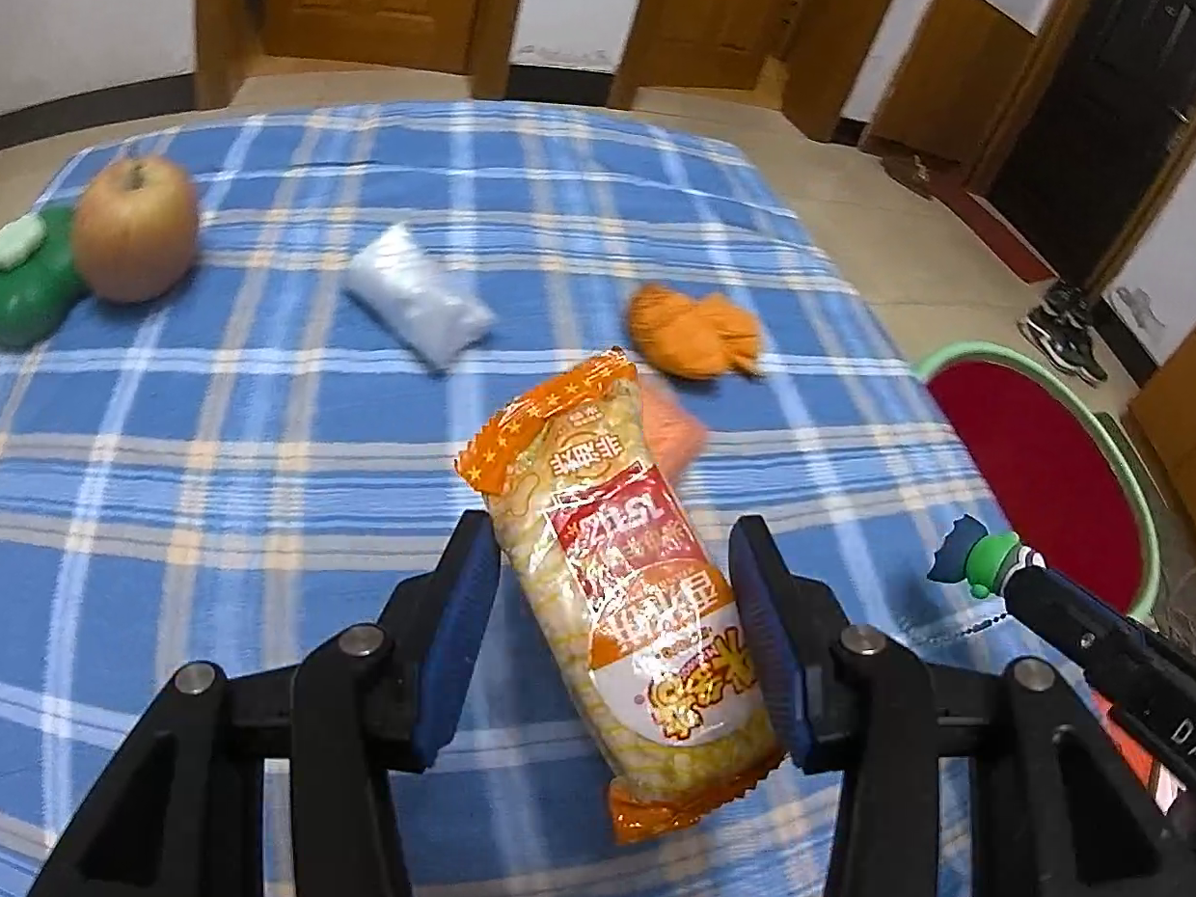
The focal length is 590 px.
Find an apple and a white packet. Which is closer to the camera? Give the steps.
Apple: at (134, 230), depth ≈ 18.3 cm
White packet: at (421, 297), depth ≈ 22.9 cm
Depths: 18.3 < 22.9
Closer: apple
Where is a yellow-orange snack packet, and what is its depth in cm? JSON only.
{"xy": [619, 586], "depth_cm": 10.8}
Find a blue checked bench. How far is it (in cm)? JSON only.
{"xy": [147, 471], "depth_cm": 16.6}
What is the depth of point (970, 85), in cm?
209.0
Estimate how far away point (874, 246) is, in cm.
168.6
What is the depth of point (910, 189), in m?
2.16
